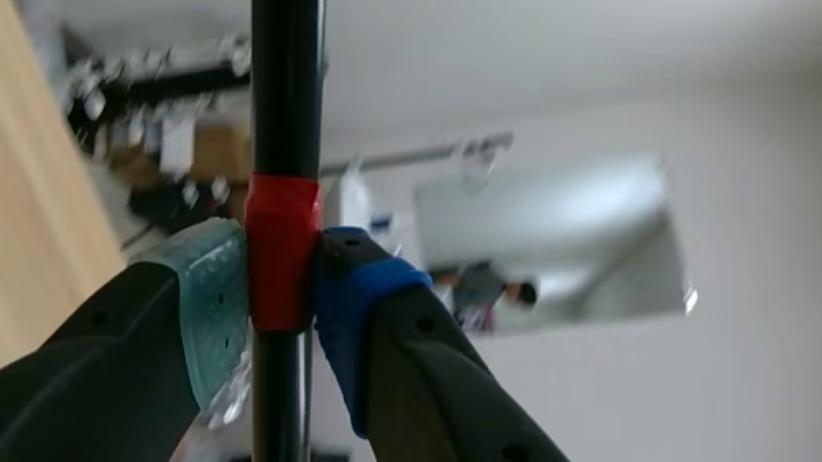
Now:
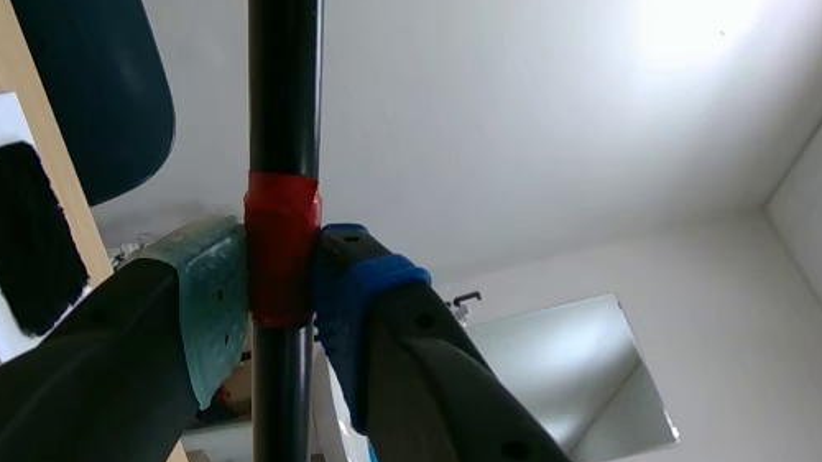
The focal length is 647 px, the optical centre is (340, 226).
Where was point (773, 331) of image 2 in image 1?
[819, 208]
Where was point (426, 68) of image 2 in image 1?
out of view
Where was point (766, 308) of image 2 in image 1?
[818, 183]
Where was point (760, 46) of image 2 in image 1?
out of view
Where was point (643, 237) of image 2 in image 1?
[699, 93]
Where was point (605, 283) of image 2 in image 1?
[647, 140]
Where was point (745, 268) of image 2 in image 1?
[805, 139]
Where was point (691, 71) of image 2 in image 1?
out of view
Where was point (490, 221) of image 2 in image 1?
[533, 58]
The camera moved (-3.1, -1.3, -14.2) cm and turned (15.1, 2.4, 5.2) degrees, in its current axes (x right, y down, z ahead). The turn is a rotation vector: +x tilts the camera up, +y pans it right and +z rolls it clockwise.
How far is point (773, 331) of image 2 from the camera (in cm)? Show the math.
Same point in image 1: (819, 208)
Lens distortion: too large to triangulate
Depth ≈ 249.5 cm
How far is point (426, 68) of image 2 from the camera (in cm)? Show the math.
Same point in image 1: out of view, so can't triangulate
Depth ≈ 170.7 cm
